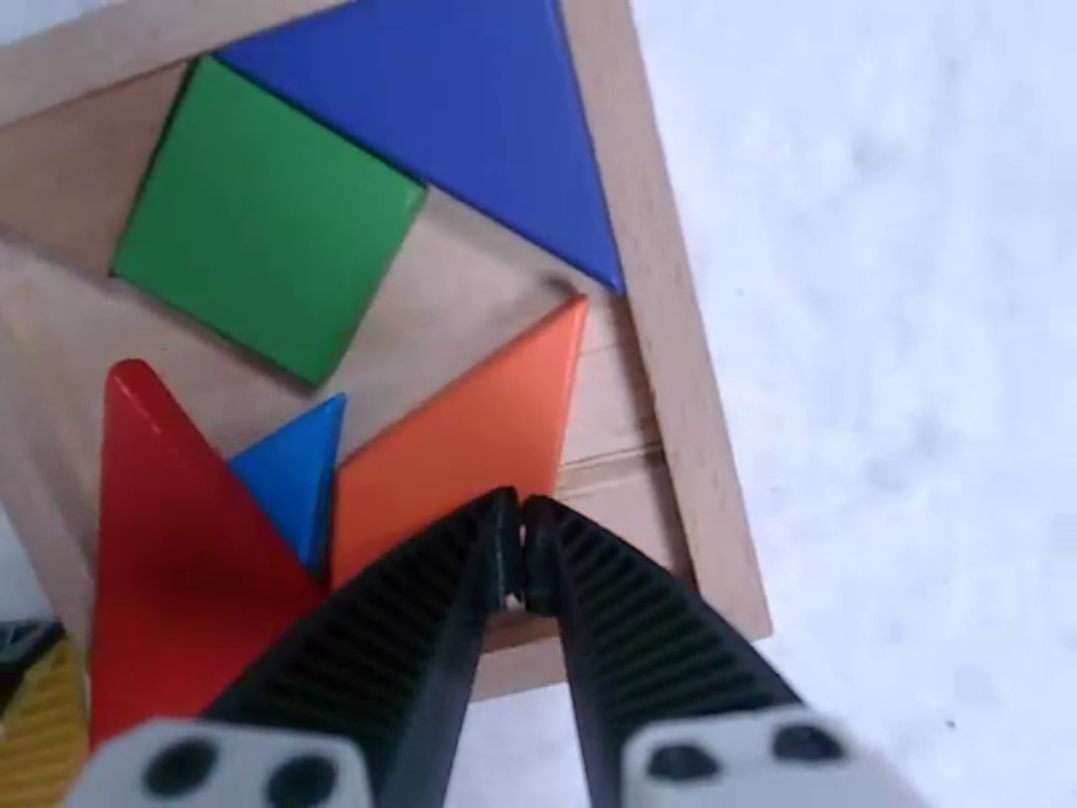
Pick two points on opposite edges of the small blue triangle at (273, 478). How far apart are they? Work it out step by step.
Physical span ≈ 1.6 cm
Opposite edges: (236, 474), (331, 486)
Span in pixels = √((331 - 236)² + (486 - 474)²) = 96 px
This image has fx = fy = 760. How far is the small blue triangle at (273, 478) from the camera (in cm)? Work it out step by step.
Distance = focal length × physical span / span in pixels = 760 × 1.6 / 96 = 12.7 cm
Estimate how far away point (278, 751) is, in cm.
7.4
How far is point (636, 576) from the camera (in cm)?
10.7
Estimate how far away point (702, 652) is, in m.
0.093
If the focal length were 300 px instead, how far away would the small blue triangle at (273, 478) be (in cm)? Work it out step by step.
Distance = focal length × physical span / span in pixels = 300 × 1.6 / 96 = 5.0 cm
